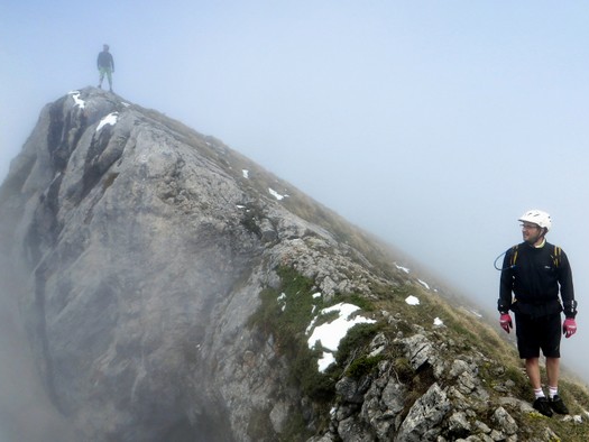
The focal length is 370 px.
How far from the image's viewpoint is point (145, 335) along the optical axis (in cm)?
2886

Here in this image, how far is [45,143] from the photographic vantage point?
4967 cm

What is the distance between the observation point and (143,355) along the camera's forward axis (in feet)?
93.3

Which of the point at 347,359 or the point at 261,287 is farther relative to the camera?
the point at 261,287

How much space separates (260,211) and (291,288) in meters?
10.3

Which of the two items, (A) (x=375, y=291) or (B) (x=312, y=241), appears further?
(B) (x=312, y=241)

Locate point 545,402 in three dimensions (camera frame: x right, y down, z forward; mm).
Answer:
(6994, 5056, 9776)

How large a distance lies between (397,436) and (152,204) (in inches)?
1019

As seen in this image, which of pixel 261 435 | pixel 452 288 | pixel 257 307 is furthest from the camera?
pixel 452 288

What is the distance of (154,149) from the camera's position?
1304 inches

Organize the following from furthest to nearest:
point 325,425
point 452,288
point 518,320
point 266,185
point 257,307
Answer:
point 452,288
point 266,185
point 257,307
point 325,425
point 518,320

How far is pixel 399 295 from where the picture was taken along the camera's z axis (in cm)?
1948

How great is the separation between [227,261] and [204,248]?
84.0 inches

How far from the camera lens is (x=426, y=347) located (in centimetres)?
1296

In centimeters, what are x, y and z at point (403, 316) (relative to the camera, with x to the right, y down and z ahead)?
(481, 424, 1606)

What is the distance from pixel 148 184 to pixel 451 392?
2779cm

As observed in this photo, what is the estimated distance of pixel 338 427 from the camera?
13443 millimetres

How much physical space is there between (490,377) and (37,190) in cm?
5462

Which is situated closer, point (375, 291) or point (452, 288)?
point (375, 291)

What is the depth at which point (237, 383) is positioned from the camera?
71.3 ft

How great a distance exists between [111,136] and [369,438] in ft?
117

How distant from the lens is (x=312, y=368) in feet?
53.9

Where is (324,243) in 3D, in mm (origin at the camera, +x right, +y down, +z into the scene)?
(2227, 1670, 26800)
